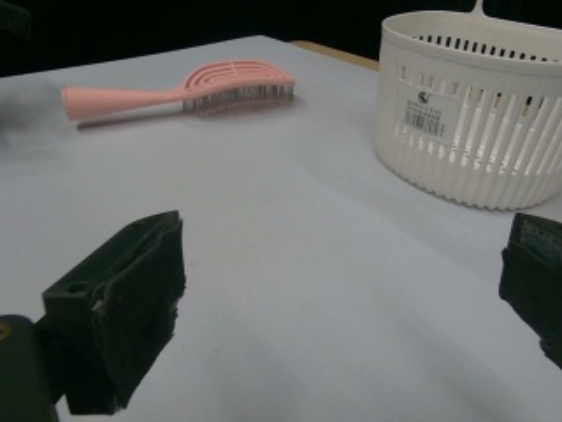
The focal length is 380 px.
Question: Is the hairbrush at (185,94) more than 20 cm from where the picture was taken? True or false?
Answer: true

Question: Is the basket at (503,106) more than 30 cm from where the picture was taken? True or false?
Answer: false

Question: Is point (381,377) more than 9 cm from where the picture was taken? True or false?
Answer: true

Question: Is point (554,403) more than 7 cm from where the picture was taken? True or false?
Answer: true

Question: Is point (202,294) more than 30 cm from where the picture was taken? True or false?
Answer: false

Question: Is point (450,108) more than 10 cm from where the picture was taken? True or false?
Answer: true

